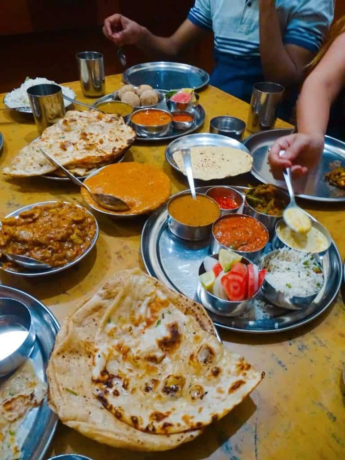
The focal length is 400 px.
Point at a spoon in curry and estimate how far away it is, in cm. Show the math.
Location: (97, 197)
Opposite edges: (41, 151), (127, 210)
Size in the image = √((127 − 41)² + (210 − 151)²) = 104 px
Physical size ≈ 17.9 cm
Distance from the camera = focal length × physical size / size in the image = 400 × 17.9 / 104 = 68.8 cm
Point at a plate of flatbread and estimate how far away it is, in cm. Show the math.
Location: (143, 368)
Opposite edges: (53, 353), (257, 384)
Size in the image = √((257 − 53)² + (384 − 353)²) = 206 px
Physical size ≈ 25.7 cm
Distance from the camera = focal length × physical size / size in the image = 400 × 25.7 / 206 = 49.9 cm
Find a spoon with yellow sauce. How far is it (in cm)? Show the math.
Location: (293, 208)
Opposite edges: (280, 151), (301, 232)
Size in the image = √((301 − 280)² + (232 − 151)²) = 84 px
Physical size ≈ 14.1 cm
Distance from the camera = focal length × physical size / size in the image = 400 × 14.1 / 84 = 67.1 cm
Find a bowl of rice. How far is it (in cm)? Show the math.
Location: (23, 97)
Opposite edges: (3, 99), (71, 88)
Size in the image = √((71 − 3)² + (99 − 88)²) = 69 px
Physical size ≈ 16.9 cm
Distance from the camera = focal length × physical size / size in the image = 400 × 16.9 / 69 = 98.0 cm
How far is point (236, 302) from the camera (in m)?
0.542
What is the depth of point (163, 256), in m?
0.656
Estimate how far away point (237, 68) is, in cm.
118.7
